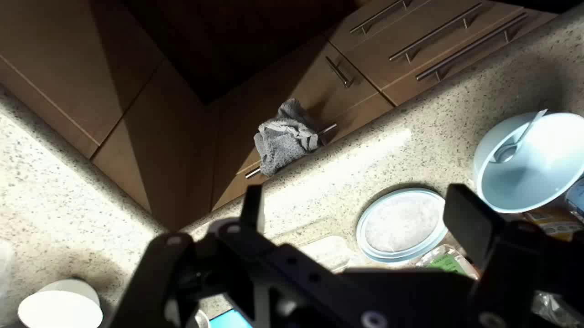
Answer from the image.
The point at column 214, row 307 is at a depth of 0.71 m.
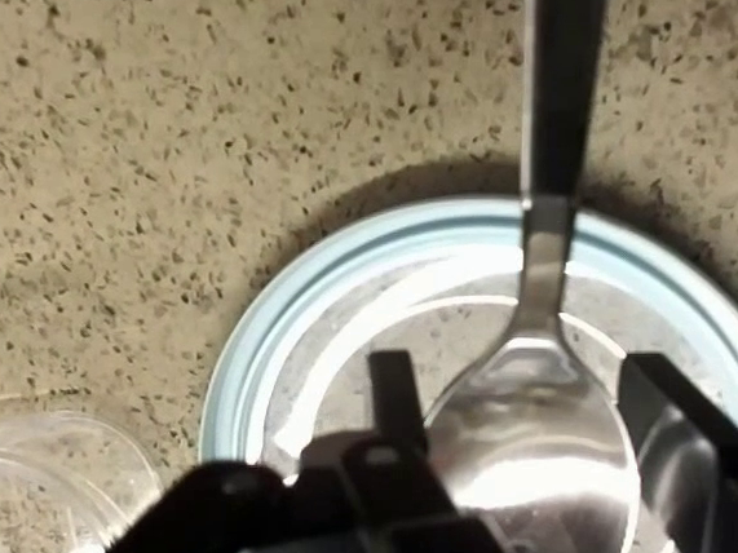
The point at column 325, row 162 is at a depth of 0.29 m.
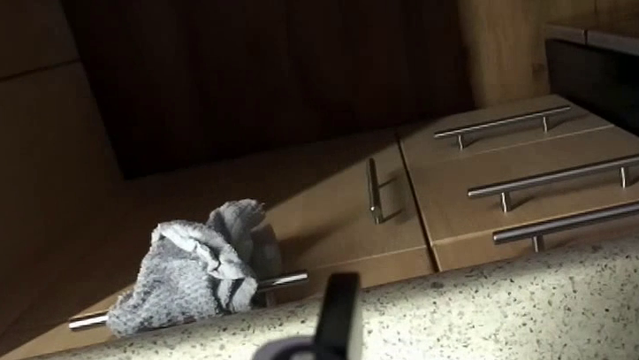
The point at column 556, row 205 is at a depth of 0.61 m.
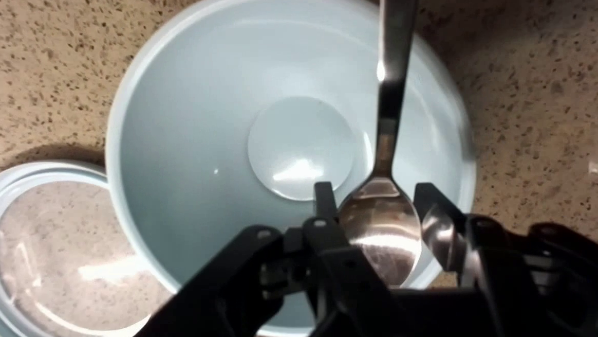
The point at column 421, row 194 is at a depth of 0.16 m.
